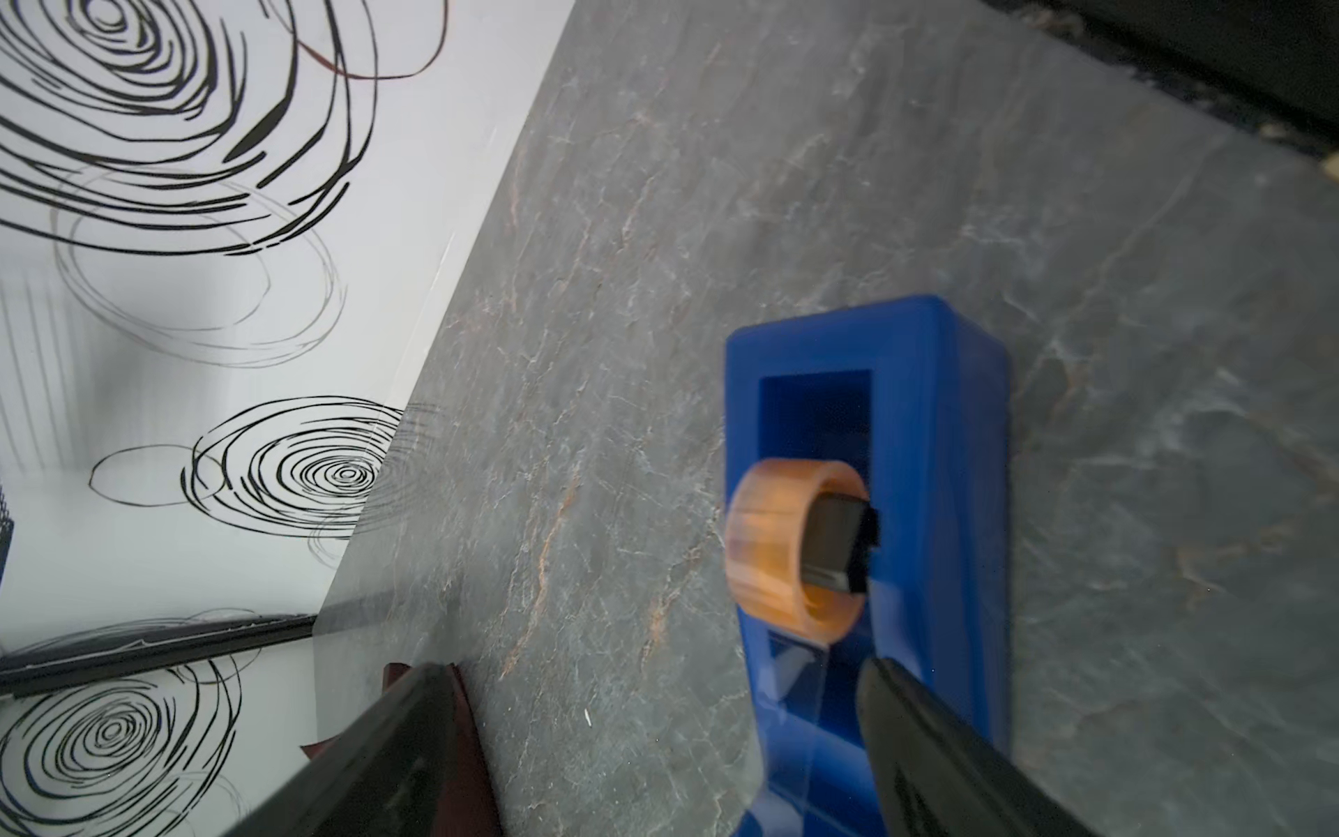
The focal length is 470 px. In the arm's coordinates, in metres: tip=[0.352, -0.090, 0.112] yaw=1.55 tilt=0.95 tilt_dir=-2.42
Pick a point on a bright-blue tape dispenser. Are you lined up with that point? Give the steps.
Bright-blue tape dispenser: at (934, 407)
Going straight down, the gripper lands at: (775, 639)
Gap right in the picture ≈ 0.046 m
Gap up in the picture ≈ 0.052 m
Picture right, in the arm's axes = (cos(yaw), sin(yaw)) = (cos(1.55), sin(1.55)) = (0.021, 1.000)
Picture up, in the arm's axes = (-sin(yaw), cos(yaw)) = (-1.000, 0.021)
Move = gap right × picture right + gap up × picture up = 0.046 × (0.021, 1.000) + 0.052 × (-1.000, 0.021) = (-0.051, 0.047) m
Target = tip + move = (0.352, -0.090) + (-0.051, 0.047) = (0.301, -0.043) m
Length of the move = √((-0.051)² + 0.047²) = 0.069 m
Lined up (within 0.02 m)? 0.069 ≥ 0.02, so no
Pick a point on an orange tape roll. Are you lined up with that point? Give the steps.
Orange tape roll: at (768, 543)
Going straight down, the gripper lands at: (775, 639)
Gap right in the picture ≈ 0.010 m
Gap up in the picture ≈ 0.025 m
Picture right, in the arm's axes = (cos(yaw), sin(yaw)) = (cos(1.55), sin(1.55)) = (0.021, 1.000)
Picture up, in the arm's axes = (-sin(yaw), cos(yaw)) = (-1.000, 0.021)
Move = gap right × picture right + gap up × picture up = 0.010 × (0.021, 1.000) + 0.025 × (-1.000, 0.021) = (-0.025, 0.011) m
Target = tip + move = (0.352, -0.090) + (-0.025, 0.011) = (0.327, -0.079) m
Length of the move = √((-0.025)² + 0.011²) = 0.027 m
Lined up (within 0.02 m)? 0.027 ≥ 0.02, so no
